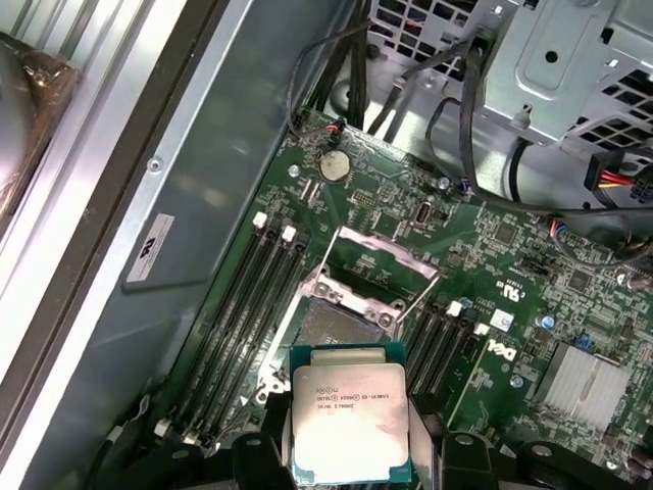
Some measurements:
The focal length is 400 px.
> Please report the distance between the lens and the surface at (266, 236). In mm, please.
264 mm
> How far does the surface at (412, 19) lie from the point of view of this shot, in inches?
9 in
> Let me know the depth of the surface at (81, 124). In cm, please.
30 cm
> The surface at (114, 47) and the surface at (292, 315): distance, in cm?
24 cm
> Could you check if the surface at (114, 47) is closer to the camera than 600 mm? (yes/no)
Yes
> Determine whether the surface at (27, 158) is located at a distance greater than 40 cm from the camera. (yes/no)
No
